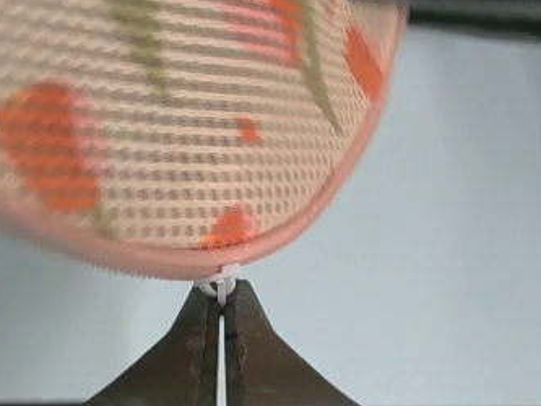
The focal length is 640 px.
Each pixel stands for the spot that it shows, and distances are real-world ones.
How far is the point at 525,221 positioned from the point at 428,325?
0.08 metres

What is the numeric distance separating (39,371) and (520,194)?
0.23 metres

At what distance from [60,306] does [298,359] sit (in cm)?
9.7

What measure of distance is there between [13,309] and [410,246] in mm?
157

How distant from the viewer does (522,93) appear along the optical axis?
1.003ft

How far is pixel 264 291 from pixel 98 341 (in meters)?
0.06

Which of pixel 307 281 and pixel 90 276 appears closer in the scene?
pixel 90 276

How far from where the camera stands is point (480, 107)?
0.28m

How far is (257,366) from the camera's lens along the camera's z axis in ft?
0.30

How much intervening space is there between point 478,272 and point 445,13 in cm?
12.5

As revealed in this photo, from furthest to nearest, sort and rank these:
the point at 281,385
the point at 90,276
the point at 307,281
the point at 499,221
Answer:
the point at 499,221 → the point at 307,281 → the point at 90,276 → the point at 281,385

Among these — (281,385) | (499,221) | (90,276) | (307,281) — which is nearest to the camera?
(281,385)

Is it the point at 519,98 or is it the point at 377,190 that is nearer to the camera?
the point at 377,190

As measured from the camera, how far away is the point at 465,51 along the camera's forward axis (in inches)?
10.89

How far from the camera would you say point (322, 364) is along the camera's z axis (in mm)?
233

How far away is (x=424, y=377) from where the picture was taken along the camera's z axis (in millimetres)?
270

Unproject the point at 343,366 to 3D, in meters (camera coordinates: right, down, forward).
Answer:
(0.027, 0.062, 0.240)

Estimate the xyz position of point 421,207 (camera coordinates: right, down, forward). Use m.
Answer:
(0.060, 0.002, 0.262)

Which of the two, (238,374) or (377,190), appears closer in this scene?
(238,374)

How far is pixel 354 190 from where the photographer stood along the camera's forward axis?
23.5cm

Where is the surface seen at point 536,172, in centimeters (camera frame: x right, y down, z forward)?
(12.8, -1.4, 31.6)

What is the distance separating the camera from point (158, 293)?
0.19m

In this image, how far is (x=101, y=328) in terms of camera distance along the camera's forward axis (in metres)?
0.18
